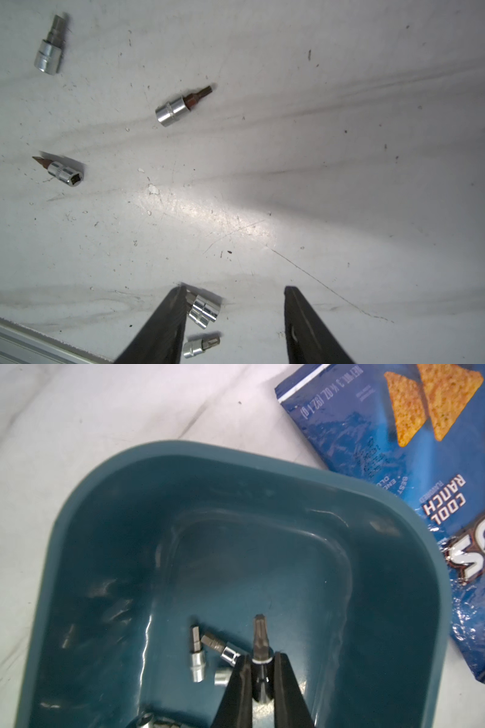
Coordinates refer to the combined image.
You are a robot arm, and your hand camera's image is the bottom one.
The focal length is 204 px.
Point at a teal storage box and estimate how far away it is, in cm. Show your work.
Position in the image: (272, 467)
Opposite edges: (40, 584), (450, 584)
Apparent size = 450 − 40 = 410 px
Physical size ≈ 16.1 cm
Distance from the camera = focal length × physical size ÷ apparent size = 204 × 16.1 ÷ 410 = 8.0 cm
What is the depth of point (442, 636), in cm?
8.6
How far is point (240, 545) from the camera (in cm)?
14.0
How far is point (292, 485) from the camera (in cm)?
9.0
